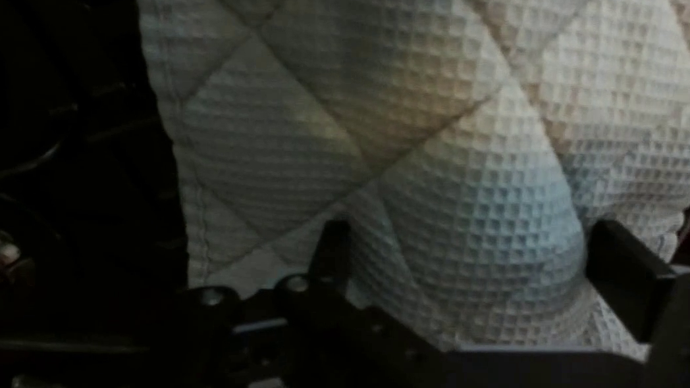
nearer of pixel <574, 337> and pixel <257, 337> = pixel <257, 337>
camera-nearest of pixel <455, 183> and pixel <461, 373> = pixel <461, 373>
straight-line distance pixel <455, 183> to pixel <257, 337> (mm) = 64
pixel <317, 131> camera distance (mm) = 143
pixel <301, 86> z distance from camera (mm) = 140
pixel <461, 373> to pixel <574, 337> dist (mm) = 112
